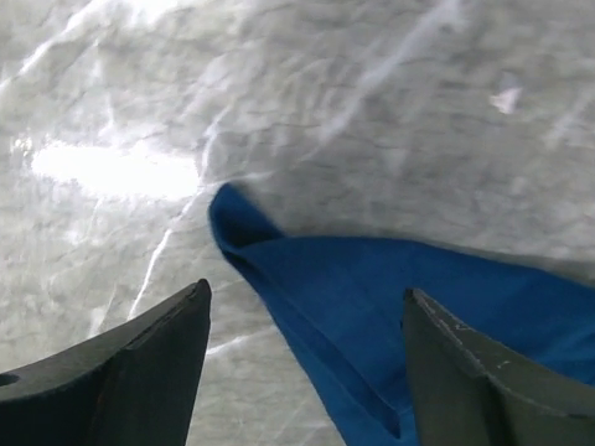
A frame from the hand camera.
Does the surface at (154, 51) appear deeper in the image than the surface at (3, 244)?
No.
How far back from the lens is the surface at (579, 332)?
198 mm.
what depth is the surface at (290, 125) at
183 mm.
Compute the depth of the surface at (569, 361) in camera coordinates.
206 mm.
